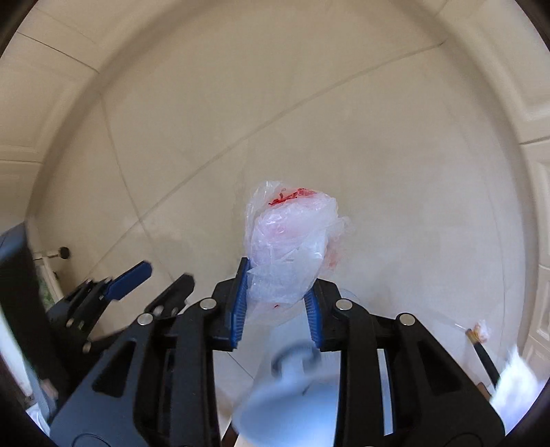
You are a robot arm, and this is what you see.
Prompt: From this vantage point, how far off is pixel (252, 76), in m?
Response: It's 0.283 metres away.

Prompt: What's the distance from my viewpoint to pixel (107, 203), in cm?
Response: Approximately 33.9 centimetres.

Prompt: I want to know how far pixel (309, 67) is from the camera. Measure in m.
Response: About 0.271 metres.

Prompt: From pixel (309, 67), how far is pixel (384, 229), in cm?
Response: 27.0 centimetres

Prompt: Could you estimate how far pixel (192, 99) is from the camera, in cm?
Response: That's 29.7 centimetres.

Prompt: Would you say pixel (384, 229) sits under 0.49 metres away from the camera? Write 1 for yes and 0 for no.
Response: 1

